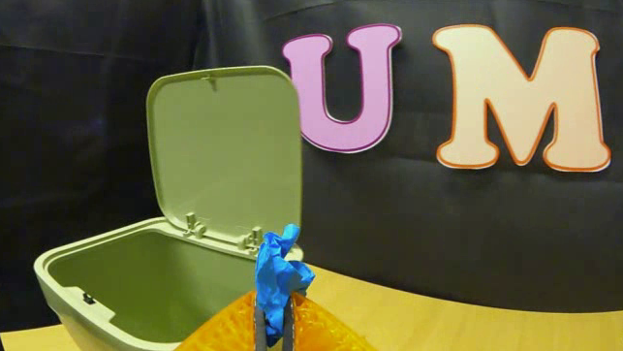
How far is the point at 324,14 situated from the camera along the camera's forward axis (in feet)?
2.12

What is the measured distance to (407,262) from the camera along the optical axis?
62.5 centimetres

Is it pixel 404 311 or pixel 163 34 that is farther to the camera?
pixel 163 34

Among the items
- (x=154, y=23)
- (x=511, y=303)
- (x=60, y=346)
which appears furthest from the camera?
(x=154, y=23)

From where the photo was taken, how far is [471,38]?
48.7 cm

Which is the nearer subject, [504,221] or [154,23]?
[504,221]

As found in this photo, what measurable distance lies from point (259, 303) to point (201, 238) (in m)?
0.23

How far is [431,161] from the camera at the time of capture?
57.5 cm

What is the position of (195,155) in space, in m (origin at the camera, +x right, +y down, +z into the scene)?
(-0.124, -0.023, 0.312)

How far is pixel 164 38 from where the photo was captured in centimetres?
75.6

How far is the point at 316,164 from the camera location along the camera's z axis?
0.72m

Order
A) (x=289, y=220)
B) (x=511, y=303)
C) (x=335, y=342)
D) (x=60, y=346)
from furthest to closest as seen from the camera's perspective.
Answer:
(x=511, y=303)
(x=60, y=346)
(x=289, y=220)
(x=335, y=342)

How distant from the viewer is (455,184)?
553 mm

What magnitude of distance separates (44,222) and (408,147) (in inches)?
37.79

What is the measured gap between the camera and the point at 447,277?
0.58 m

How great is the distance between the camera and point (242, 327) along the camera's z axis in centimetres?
10.5

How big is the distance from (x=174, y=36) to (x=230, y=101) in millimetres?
724

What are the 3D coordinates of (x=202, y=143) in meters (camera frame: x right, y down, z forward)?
(-0.114, -0.036, 0.305)

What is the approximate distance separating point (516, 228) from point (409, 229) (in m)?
0.23

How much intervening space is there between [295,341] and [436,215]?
0.55 m

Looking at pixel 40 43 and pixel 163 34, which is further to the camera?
pixel 163 34

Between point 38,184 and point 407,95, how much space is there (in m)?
0.95

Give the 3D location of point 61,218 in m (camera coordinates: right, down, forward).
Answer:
(-0.692, 0.158, 0.649)
